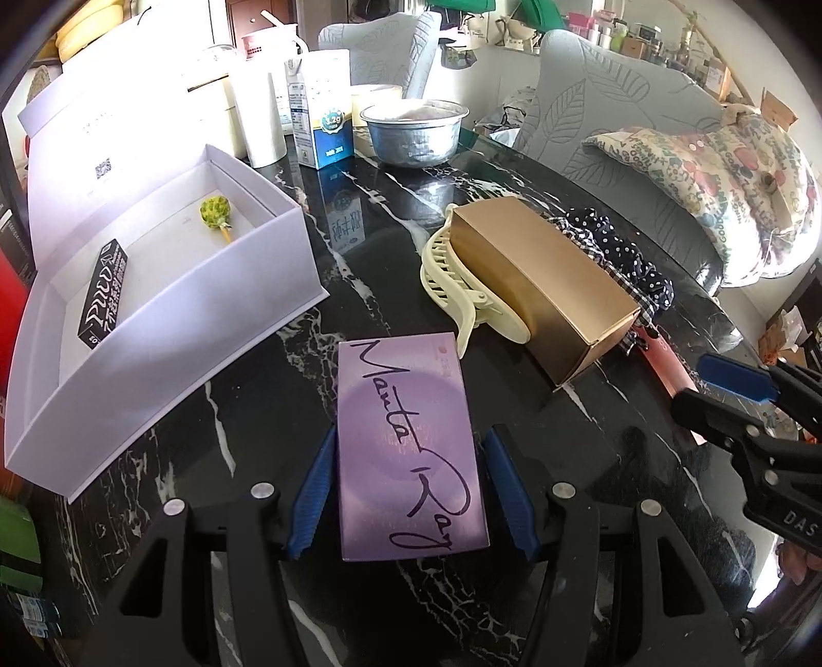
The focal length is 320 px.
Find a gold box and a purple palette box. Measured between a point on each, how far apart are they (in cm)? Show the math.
Gold box: pixel (575, 309), depth: about 11.7 cm
Purple palette box: pixel (409, 483), depth: about 10.1 cm
Gap in the image plane: about 9.2 cm
Depth gap = 11.7 - 10.1 = 1.6 cm
Distance = sqrt(gap in the image plane^2 + depth gap^2) = sqrt(9.2^2 + 1.6^2) = 9.3 cm
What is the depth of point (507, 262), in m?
0.134
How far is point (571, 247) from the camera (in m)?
0.140
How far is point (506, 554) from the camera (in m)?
0.099
